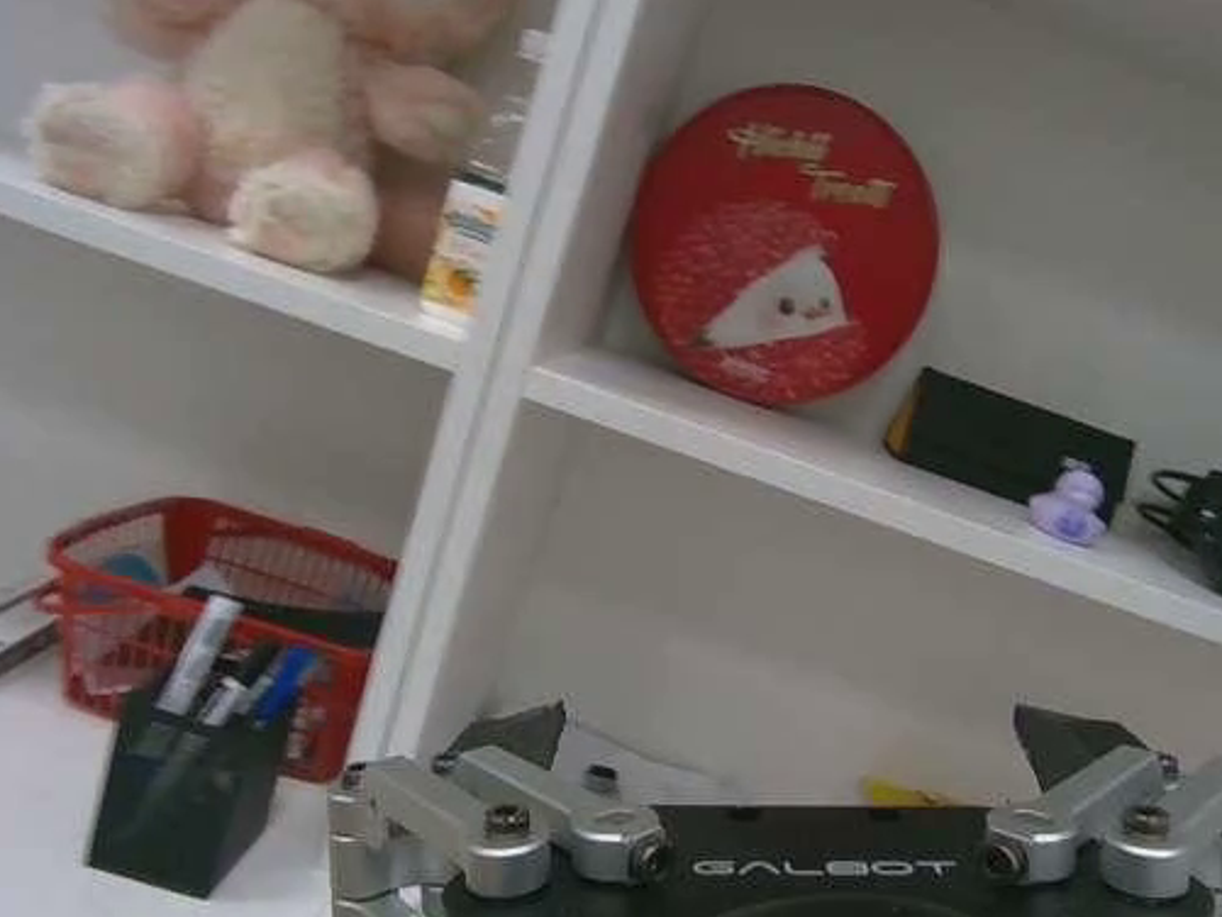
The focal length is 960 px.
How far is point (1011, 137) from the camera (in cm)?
71.1
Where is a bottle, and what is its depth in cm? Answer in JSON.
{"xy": [476, 193], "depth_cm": 54.7}
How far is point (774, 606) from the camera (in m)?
0.81
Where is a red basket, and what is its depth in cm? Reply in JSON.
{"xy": [125, 625], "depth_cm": 63.0}
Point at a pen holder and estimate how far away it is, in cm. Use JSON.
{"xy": [189, 788], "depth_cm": 52.7}
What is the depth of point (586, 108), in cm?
49.2
